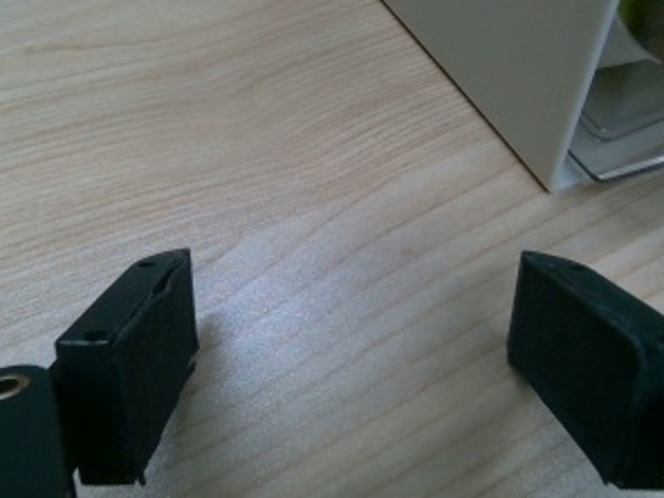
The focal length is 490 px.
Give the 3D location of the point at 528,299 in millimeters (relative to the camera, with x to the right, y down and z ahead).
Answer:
(34, 9, 86)

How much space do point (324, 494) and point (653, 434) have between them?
0.056 meters

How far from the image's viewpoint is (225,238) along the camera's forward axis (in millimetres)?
119

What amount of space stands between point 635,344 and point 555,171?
0.072 metres

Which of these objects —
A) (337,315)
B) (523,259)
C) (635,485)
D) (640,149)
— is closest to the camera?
(635,485)

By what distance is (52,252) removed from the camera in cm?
11.4

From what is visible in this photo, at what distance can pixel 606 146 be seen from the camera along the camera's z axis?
13.2 cm

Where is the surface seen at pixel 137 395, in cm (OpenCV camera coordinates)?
(-2.9, 2.2, 7.0)

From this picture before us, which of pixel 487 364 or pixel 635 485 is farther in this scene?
pixel 487 364

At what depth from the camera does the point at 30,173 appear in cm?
12.5

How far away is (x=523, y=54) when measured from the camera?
0.119 meters

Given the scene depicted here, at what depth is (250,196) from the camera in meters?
0.125

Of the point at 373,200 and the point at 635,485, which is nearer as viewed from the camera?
the point at 635,485

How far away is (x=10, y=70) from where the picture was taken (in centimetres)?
14.4

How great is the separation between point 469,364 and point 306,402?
0.036m

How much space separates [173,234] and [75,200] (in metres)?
0.029

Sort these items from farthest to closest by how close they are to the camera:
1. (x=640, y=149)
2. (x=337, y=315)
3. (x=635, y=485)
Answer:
(x=640, y=149)
(x=337, y=315)
(x=635, y=485)

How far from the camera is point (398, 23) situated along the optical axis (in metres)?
0.163

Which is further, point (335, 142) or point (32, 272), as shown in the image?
point (335, 142)

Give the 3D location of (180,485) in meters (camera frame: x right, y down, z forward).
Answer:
(-0.029, 0.045, 0.091)

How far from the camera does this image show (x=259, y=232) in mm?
120

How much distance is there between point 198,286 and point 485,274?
0.068 metres
